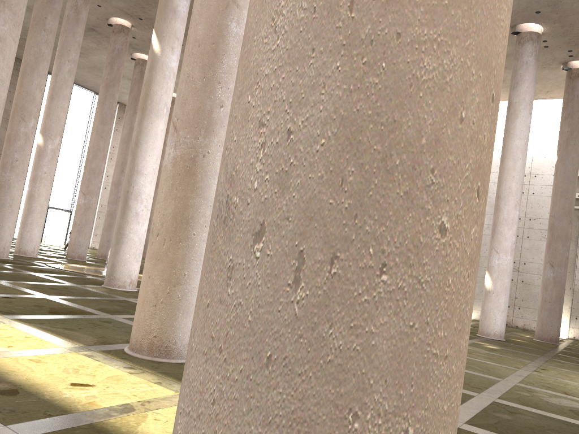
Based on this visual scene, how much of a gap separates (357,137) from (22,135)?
17359mm

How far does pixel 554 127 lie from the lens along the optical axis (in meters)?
23.9

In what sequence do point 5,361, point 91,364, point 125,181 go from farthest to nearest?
1. point 125,181
2. point 91,364
3. point 5,361

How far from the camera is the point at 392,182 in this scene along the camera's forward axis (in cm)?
115

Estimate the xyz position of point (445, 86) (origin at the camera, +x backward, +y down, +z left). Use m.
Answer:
(-1.20, -0.31, -0.37)

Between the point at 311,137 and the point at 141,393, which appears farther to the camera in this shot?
the point at 141,393

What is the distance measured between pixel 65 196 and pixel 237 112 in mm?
34796

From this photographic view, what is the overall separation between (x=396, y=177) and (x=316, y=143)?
20 cm

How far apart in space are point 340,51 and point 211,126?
5080mm

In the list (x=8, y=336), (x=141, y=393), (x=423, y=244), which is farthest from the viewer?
(x=8, y=336)

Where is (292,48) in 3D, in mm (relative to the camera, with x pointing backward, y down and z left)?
(-1248, -419, -6)

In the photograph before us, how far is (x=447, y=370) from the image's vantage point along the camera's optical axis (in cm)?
122

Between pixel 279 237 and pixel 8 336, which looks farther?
pixel 8 336

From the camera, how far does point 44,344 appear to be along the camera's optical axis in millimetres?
5706

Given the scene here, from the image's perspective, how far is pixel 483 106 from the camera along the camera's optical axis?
128 centimetres

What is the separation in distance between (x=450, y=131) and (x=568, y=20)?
18354mm

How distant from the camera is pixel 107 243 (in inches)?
971

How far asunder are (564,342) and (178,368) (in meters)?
18.5

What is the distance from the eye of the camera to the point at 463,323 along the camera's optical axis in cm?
128

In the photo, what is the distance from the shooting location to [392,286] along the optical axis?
3.74 ft

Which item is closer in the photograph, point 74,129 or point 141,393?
point 141,393

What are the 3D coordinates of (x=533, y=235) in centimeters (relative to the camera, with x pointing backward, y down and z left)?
(-2359, 86, -1148)

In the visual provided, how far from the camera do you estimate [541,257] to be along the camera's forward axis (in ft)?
76.3
